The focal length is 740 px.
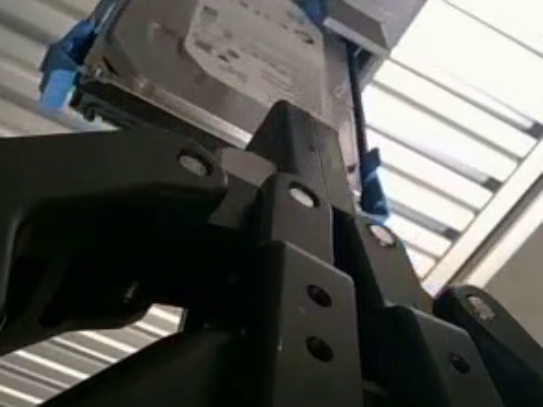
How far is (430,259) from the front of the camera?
17.58 inches

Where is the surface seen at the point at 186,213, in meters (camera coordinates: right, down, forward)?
(-0.012, 0.001, 0.101)

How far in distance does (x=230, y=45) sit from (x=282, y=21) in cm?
5.4

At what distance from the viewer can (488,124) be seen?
0.395 metres

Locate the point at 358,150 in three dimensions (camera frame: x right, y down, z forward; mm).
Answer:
(32, -19, 265)

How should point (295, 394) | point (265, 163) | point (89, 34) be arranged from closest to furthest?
point (295, 394)
point (265, 163)
point (89, 34)

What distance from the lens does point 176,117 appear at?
0.221 meters

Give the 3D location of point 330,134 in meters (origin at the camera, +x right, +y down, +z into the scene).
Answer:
(0.012, -0.015, 0.154)

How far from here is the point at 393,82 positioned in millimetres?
381

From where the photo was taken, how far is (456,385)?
0.280ft

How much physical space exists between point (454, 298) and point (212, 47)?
16.9cm

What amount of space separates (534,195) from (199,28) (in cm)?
24.3

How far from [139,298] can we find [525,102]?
1.073 ft

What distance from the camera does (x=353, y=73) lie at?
0.318 m

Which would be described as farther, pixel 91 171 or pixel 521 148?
pixel 521 148

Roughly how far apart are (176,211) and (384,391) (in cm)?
3.6

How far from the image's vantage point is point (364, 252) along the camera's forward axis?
0.111 metres

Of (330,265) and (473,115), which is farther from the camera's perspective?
(473,115)

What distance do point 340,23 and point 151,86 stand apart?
0.414 feet

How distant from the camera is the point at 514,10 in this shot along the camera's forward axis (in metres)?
0.358

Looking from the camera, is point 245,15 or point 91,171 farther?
point 245,15

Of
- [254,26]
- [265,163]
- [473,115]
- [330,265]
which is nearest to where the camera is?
[330,265]

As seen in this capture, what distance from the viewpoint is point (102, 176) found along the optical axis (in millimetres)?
92
